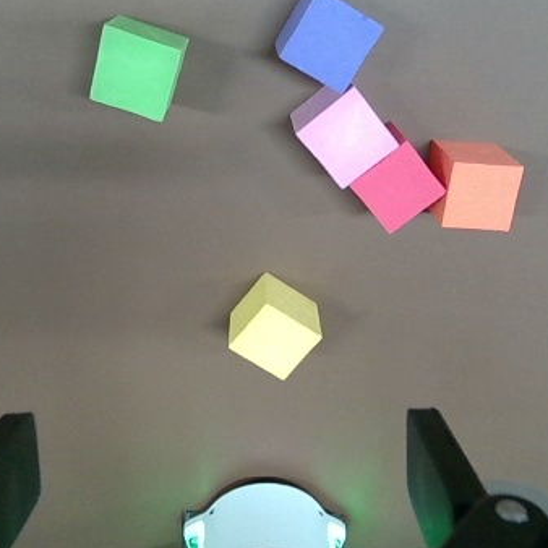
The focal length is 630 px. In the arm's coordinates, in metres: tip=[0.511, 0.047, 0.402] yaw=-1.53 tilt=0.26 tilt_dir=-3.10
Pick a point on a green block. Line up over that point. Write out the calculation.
Green block: at (140, 55)
Where the gripper would land: (246, 89)
Error right in the picture ≈ -0.078 m
Error up in the picture ≈ 0.039 m
Picture right, in the arm's axes = (cos(yaw), sin(yaw)) = (cos(-1.53), sin(-1.53)) = (0.041, -0.999)
Picture up, in the arm's axes = (-sin(yaw), cos(yaw)) = (0.999, 0.041)
Move = error right × picture right + error up × picture up = -0.078 × (0.041, -0.999) + 0.039 × (0.999, 0.041) = (0.036, 0.080) m
New position = tip + move = (0.511, 0.047) + (0.036, 0.080) = (0.547, 0.127) m
Length of the move = √(0.036² + 0.080²) = 0.088 m
Lined up before the move (within 0.02 m)? 0.088 ≥ 0.02, so no
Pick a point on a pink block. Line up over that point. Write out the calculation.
Pink block: at (342, 132)
Where the gripper would land: (246, 89)
Error right in the picture ≈ 0.076 m
Error up in the picture ≈ -0.022 m
Picture right, in the arm's axes = (cos(yaw), sin(yaw)) = (cos(-1.53), sin(-1.53)) = (0.041, -0.999)
Picture up, in the arm's axes = (-sin(yaw), cos(yaw)) = (0.999, 0.041)
Move = error right × picture right + error up × picture up = 0.076 × (0.041, -0.999) + (-0.022) × (0.999, 0.041) = (-0.019, -0.077) m
New position = tip + move = (0.511, 0.047) + (-0.019, -0.077) = (0.492, -0.030) m
Length of the move = √((-0.019)² + (-0.077)²) = 0.079 m
Lined up before the move (within 0.02 m)? 0.079 ≥ 0.02, so no
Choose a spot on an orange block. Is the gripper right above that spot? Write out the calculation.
Orange block: at (479, 172)
Where the gripper would land: (246, 89)
Error right in the picture ≈ 0.191 m
Error up in the picture ≈ -0.059 m
Picture right, in the arm's axes = (cos(yaw), sin(yaw)) = (cos(-1.53), sin(-1.53)) = (0.041, -0.999)
Picture up, in the arm's axes = (-sin(yaw), cos(yaw)) = (0.999, 0.041)
Move = error right × picture right + error up × picture up = 0.191 × (0.041, -0.999) + (-0.059) × (0.999, 0.041) = (-0.051, -0.193) m
New position = tip + move = (0.511, 0.047) + (-0.051, -0.193) = (0.460, -0.146) m
Length of the move = √((-0.051)² + (-0.193)²) = 0.200 m
Lined up (within 0.02 m)? 0.200 ≥ 0.02, so no
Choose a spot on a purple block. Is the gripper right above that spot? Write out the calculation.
Purple block: at (328, 36)
Where the gripper would land: (246, 89)
Error right in the picture ≈ 0.062 m
Error up in the picture ≈ 0.053 m
Picture right, in the arm's axes = (cos(yaw), sin(yaw)) = (cos(-1.53), sin(-1.53)) = (0.041, -0.999)
Picture up, in the arm's axes = (-sin(yaw), cos(yaw)) = (0.999, 0.041)
Move = error right × picture right + error up × picture up = 0.062 × (0.041, -0.999) + 0.053 × (0.999, 0.041) = (0.055, -0.060) m
New position = tip + move = (0.511, 0.047) + (0.055, -0.060) = (0.566, -0.013) m
Length of the move = √(0.055² + (-0.060)²) = 0.081 m
Lined up (within 0.02 m)? 0.081 ≥ 0.02, so no
